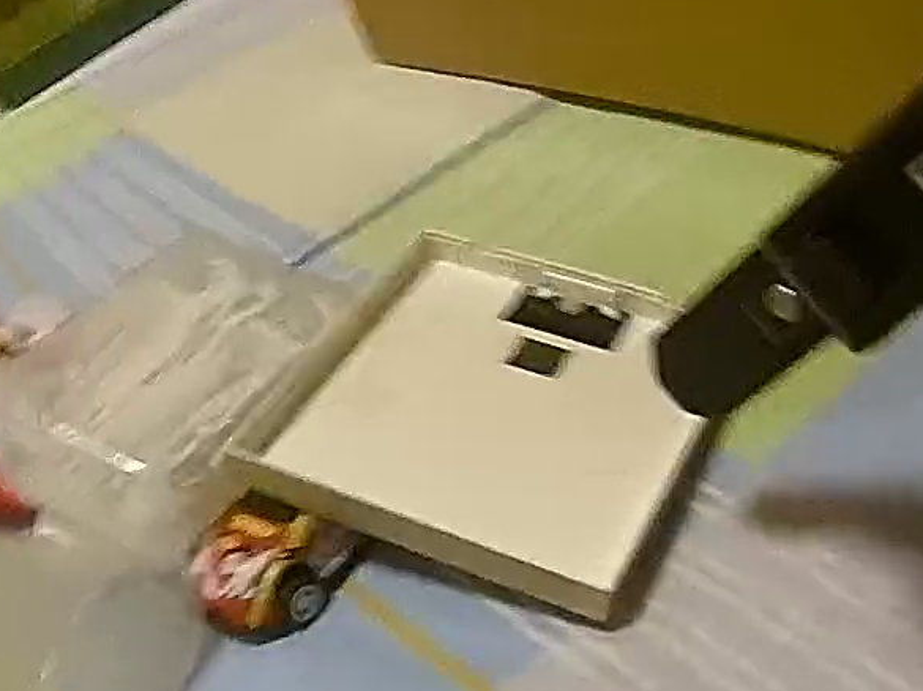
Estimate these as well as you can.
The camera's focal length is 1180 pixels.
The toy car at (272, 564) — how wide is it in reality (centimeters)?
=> 2.9 cm wide.
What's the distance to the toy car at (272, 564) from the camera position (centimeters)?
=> Looks like 23.6 cm.
